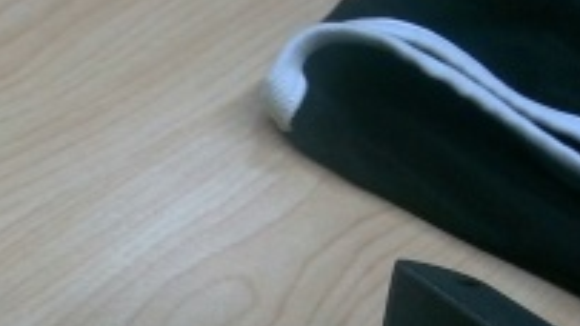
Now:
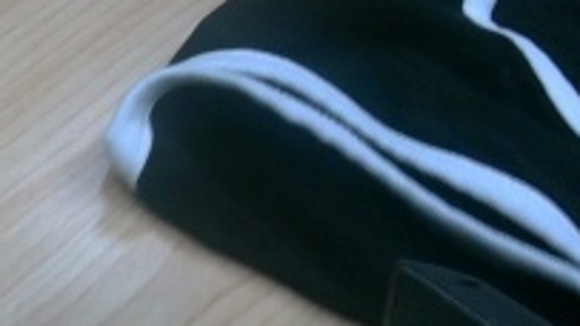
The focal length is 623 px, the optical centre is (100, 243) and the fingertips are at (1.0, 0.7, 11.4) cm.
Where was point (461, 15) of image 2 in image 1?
out of view
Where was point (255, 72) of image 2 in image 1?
[399, 35]
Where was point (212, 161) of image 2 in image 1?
[357, 109]
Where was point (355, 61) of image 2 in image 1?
[492, 35]
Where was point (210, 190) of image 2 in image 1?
[354, 133]
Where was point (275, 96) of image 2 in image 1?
[418, 54]
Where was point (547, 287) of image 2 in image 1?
out of view
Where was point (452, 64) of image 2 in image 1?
out of view
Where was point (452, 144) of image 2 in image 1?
out of view
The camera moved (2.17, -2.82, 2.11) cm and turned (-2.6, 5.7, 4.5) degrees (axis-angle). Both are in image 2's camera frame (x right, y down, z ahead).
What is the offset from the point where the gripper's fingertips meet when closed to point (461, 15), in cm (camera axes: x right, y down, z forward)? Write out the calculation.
Same point in image 1: out of view, so can't triangulate
Estimated depth ≈ 18.1 cm
Right of the camera = (x - centre x) × depth / focal length = (461 - 100) × 18.1 / 623 = 10.5 cm
Down from the camera = (y - centre y) × depth / focal length = (15 - 243) × 18.1 / 623 = -6.6 cm
Offset = (right, down, depth) - fingertips = (10.5, -6.6, 18.1) - (1.0, 0.7, 11.4) = (9.5, -7.3, 6.7) cm
Would the fingertips close on that exact spot? no
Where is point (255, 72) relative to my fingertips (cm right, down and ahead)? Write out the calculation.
Same point in image 1: (399, 35)
Lens distortion: small
With the camera's turn undone = (399, 35) rotated by (2.6, -5.7, -4.5) degrees = (313, -8)
Disparity in y = -8 - 72 = -80 px
Pixels from centre = -8 - 243 = -251 px
Depth = (focal length × move down - pixels from centre × move ahead) / disparity = (623 × (-2.82) - (-251) × 2.11) / (-80) = (-1756.86 - (-529.61)) / (-80) = -1227.25 / (-80) = 15.3 cm
Right of the camera = (x - centre x) × depth / focal length = (255 - 100) × 15.3 / 623 = 3.8 cm
Down from the camera = (y - centre y) × depth / focal length = (72 - 243) × 15.3 / 623 = -4.2 cm
Offset = (right, down, depth) - fingertips = (3.8, -4.2, 15.3) - (1.0, 0.7, 11.4) = (2.8, -4.9, 3.9) cm
Would the fingertips close on that exact spot? no
